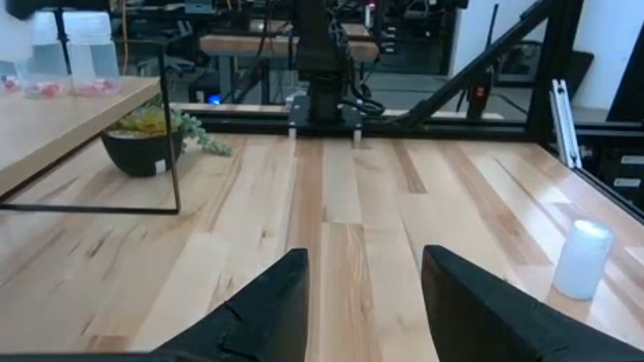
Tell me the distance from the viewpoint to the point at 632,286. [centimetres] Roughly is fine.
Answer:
Approx. 39 centimetres
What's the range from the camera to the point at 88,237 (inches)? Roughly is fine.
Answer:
Approx. 17 inches
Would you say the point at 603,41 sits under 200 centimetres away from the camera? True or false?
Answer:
False
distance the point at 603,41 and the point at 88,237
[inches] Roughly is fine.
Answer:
Approx. 168 inches
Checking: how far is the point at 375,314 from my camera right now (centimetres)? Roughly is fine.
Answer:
Approx. 35 centimetres
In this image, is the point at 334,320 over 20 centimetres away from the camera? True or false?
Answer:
True
